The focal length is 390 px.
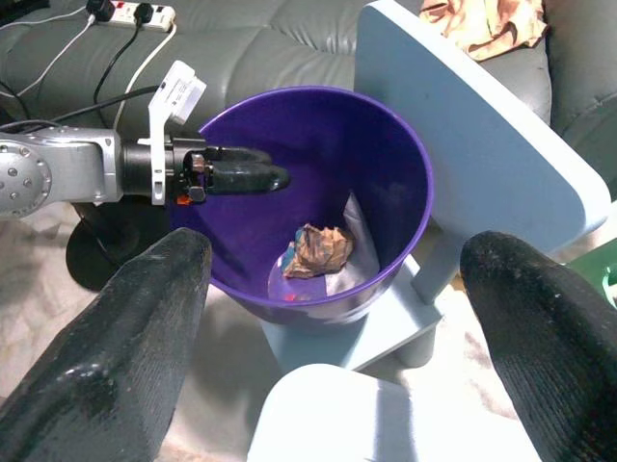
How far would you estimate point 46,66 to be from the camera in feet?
2.653

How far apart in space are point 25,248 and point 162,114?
3.252 feet

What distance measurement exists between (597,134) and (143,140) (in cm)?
62.0

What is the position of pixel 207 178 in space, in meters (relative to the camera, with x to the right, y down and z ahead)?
(-0.081, -0.039, 0.311)

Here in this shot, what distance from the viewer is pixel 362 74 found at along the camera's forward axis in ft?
1.749

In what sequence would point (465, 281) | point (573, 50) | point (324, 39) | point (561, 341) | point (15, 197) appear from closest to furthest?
point (561, 341) → point (465, 281) → point (15, 197) → point (573, 50) → point (324, 39)

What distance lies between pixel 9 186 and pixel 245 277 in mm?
346

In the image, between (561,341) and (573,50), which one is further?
(573,50)

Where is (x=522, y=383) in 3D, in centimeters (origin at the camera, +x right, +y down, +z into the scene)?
(4.2, 3.1, 7.7)

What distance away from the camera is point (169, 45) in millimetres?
789

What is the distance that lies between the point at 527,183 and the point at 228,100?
552 millimetres

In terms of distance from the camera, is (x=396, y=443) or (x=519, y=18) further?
(x=519, y=18)

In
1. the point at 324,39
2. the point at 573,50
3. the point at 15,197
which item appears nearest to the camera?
the point at 15,197

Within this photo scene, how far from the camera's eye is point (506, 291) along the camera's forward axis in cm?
8.0

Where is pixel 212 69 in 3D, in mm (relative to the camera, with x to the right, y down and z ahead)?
(-187, -304, 748)

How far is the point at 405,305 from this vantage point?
621 millimetres

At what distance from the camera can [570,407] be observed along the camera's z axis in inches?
2.46

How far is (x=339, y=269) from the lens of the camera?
63.1 cm

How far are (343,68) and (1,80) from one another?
28.62 inches

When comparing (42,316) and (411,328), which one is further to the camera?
(42,316)

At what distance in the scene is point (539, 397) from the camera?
7.1 centimetres

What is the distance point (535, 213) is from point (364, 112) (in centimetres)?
21.0

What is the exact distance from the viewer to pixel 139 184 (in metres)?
0.306
